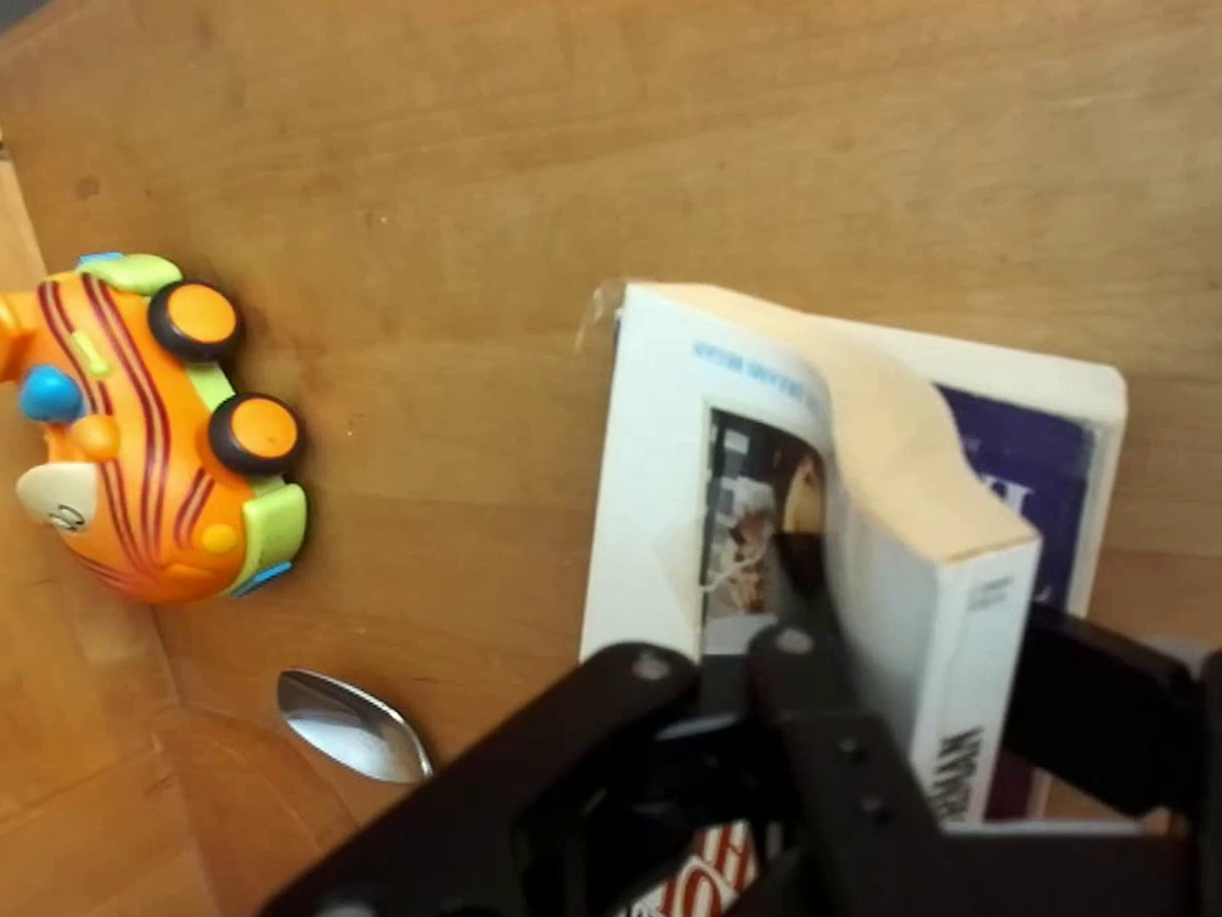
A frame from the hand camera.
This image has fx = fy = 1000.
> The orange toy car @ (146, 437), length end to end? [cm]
11.6 cm
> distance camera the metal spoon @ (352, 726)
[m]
0.356 m
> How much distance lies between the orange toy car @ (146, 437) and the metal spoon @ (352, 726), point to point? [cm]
12.0 cm
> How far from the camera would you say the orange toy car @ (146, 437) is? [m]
0.316 m
